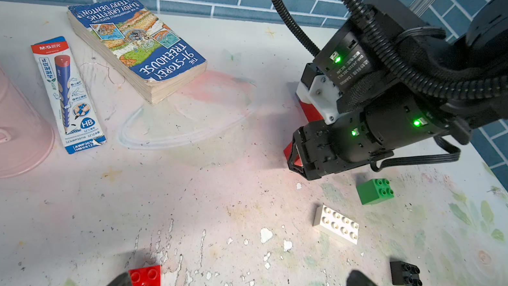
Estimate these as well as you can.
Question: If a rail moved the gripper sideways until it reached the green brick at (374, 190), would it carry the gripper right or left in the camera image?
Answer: right

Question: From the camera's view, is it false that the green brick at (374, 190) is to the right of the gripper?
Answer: no

